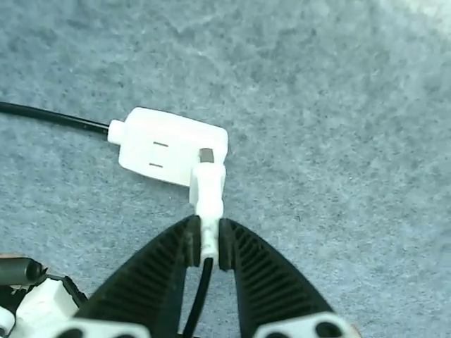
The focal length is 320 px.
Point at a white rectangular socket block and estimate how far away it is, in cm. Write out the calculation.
Position in the image: (160, 142)
Edges: (109, 130), (223, 162)
Apparent size = √((223 - 109)² + (162 - 130)²) = 118 px
Real size ≈ 5.5 cm
Distance = focal length · real size / apparent size = 320 · 5.5 / 118 = 14.9 cm
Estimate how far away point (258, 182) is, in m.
0.180
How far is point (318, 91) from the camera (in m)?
0.152
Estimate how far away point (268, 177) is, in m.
0.178
